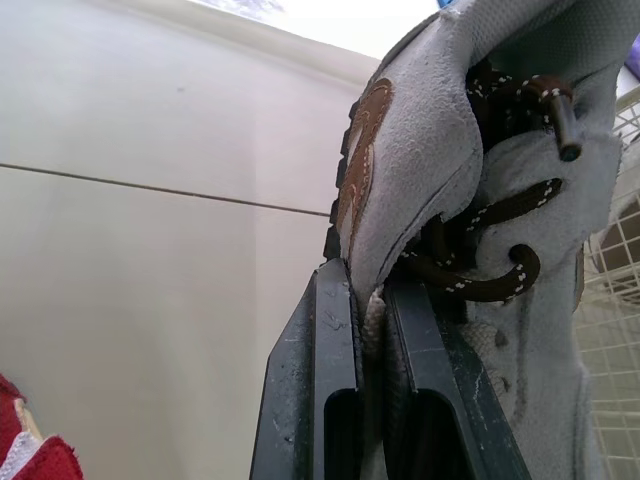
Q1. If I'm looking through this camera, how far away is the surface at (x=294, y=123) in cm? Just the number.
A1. 24.4

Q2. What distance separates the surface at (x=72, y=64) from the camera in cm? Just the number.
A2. 19.3

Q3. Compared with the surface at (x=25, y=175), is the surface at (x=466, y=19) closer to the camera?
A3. yes

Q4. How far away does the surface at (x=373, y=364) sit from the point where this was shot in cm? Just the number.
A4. 7.4

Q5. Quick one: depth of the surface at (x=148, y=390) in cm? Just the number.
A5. 14.9

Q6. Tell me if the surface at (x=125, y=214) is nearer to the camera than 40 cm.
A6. yes

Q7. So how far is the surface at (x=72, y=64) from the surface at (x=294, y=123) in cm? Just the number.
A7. 11.9

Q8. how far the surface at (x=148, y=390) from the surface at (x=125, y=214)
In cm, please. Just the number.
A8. 7.6

